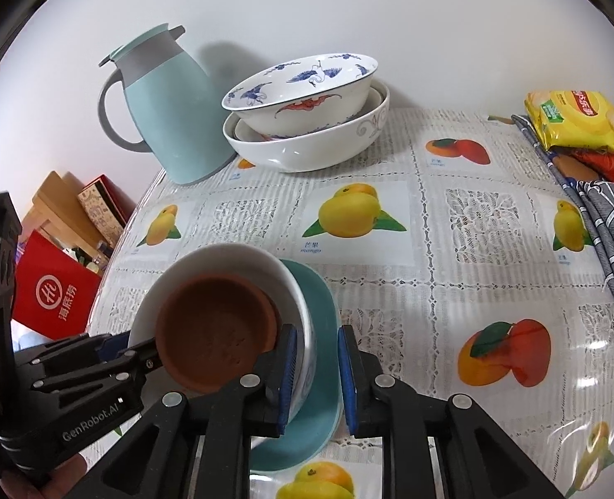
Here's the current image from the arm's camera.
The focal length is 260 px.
Pixel (428,334) and the white bowl at pixel (213,259) are 0.153m apart.
The nearer to the camera, of pixel (198,327) and pixel (325,114), is pixel (198,327).
The z-distance from the camera to the stacked bowls at pixel (307,110) is 0.207m.
Pixel (414,387) has a depth from the camera of 0.139m.
The image puts the white bowl at pixel (213,259) at a depth of 0.153m.
Of pixel (177,193) and pixel (420,362), the more remote from the camera is pixel (177,193).
The estimated depth of the brown bowl at pixel (216,333) from the camera is 0.137m.
